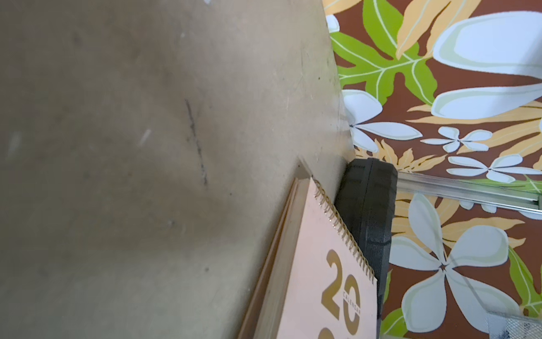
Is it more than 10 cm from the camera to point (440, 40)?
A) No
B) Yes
B
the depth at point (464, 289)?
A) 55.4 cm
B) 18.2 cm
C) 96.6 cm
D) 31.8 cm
A
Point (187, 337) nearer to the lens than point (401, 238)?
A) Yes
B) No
A
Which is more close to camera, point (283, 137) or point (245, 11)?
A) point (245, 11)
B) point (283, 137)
A
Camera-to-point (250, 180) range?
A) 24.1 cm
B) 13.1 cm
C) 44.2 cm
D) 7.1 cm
B
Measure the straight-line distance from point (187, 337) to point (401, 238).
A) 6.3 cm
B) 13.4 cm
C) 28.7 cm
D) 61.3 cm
D
